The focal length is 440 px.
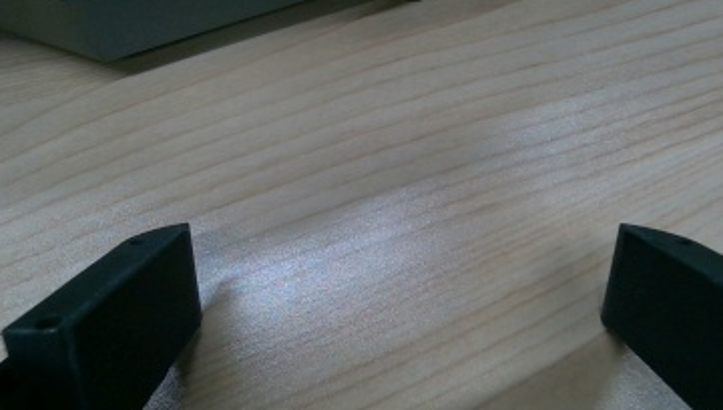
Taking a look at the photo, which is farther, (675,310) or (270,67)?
(270,67)

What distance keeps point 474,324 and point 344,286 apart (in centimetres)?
3.1

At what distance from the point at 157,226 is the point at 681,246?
0.366ft

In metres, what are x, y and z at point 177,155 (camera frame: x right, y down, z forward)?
(-0.051, -0.014, 0.121)

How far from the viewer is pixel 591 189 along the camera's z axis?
0.385ft

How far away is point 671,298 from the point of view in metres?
0.07

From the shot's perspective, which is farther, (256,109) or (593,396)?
(256,109)

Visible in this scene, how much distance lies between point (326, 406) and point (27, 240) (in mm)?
85

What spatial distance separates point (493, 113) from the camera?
0.427 ft

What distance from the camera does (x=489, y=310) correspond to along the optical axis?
100 millimetres

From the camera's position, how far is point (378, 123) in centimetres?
12.8

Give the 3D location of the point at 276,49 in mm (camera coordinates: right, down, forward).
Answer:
(-28, -51, 143)

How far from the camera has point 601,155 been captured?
0.12 metres

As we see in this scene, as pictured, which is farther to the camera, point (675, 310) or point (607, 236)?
point (607, 236)

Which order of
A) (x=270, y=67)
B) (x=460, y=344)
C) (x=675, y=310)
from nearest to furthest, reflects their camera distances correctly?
(x=675, y=310) < (x=460, y=344) < (x=270, y=67)

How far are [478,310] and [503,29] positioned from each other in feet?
0.33

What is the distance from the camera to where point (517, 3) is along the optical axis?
0.510 feet

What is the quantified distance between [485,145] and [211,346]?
8.8 cm

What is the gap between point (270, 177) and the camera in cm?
11.8

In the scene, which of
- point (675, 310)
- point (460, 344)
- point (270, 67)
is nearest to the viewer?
point (675, 310)

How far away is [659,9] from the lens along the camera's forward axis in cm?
15.5

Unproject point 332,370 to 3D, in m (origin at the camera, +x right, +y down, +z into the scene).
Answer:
(-0.006, 0.036, 0.093)
